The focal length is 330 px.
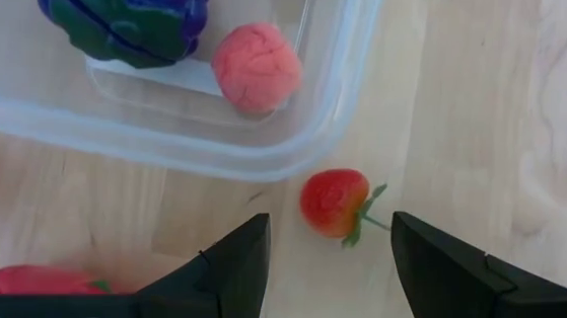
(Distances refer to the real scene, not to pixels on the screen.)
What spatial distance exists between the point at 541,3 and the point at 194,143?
6.32 inches

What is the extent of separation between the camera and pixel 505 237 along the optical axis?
5.09 inches

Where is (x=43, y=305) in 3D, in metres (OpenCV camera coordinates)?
(-0.026, 0.016, 0.035)

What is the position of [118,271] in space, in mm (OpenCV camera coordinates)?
(-65, 44, 129)

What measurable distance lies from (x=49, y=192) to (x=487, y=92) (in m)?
0.18

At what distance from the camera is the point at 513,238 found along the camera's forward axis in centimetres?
12.9

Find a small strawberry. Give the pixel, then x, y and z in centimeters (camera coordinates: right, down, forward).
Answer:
(335, 203), at (1.8, 1.6, 11.6)

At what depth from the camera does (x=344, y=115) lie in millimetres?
135

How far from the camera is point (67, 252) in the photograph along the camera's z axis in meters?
0.13

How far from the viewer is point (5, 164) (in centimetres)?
13.4

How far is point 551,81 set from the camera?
0.14 meters

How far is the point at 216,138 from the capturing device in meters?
0.13

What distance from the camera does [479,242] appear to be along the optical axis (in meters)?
0.13

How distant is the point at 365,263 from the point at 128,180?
0.10m

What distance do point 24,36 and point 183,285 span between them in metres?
0.14
